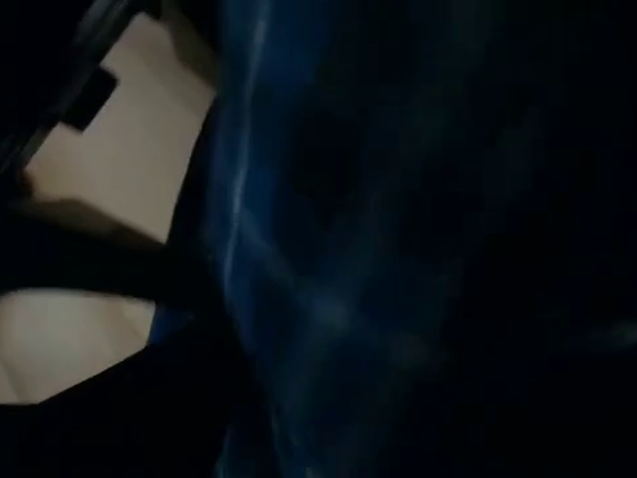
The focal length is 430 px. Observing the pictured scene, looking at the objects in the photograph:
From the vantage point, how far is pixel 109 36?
0.390 ft

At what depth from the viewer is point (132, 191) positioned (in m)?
0.224

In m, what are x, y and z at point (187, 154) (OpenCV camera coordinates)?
(-0.061, -0.040, 0.202)

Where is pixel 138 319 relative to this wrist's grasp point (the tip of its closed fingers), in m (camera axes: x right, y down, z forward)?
(-0.104, 0.023, 0.114)

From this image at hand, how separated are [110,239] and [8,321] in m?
0.249

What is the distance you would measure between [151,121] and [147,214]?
4.7 centimetres

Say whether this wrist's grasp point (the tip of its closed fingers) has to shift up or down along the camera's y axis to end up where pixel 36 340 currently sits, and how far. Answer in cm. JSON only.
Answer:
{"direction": "down", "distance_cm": 4.8}

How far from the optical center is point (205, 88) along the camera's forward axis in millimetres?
195

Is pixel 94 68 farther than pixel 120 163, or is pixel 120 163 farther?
pixel 120 163

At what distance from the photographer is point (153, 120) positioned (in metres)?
0.214

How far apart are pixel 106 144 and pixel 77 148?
0.094ft

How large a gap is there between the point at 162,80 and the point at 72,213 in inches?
4.54

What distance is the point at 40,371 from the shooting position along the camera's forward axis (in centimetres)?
27.8

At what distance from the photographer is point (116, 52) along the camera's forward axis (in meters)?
0.228

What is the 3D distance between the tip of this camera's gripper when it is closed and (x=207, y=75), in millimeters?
140

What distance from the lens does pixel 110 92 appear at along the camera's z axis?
13.8 centimetres

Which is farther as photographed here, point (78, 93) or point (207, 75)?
point (207, 75)

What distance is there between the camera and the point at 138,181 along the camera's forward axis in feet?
0.725

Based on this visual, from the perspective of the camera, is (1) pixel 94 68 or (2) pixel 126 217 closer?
(1) pixel 94 68

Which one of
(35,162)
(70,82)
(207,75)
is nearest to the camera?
(70,82)

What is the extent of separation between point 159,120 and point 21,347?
0.650 ft

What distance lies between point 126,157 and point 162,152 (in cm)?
2.8

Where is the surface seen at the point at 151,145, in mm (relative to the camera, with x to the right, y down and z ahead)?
(-84, -47, 216)

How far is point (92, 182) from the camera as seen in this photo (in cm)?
24.2

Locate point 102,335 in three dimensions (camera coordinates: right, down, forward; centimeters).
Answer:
(-12.1, 5.4, 24.0)

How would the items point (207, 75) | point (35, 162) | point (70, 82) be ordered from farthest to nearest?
point (35, 162) → point (207, 75) → point (70, 82)
